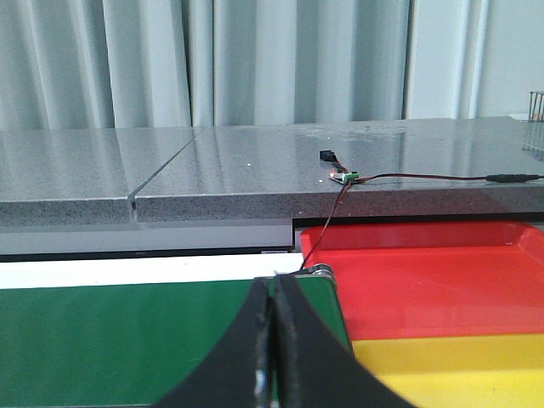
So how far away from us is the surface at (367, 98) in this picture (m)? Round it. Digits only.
1.21
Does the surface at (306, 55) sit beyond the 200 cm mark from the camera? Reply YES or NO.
NO.
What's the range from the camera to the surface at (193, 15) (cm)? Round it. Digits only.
111
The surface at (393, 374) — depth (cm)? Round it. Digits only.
37
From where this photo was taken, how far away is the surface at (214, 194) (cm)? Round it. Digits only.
58
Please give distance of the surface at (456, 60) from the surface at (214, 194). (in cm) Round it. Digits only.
88
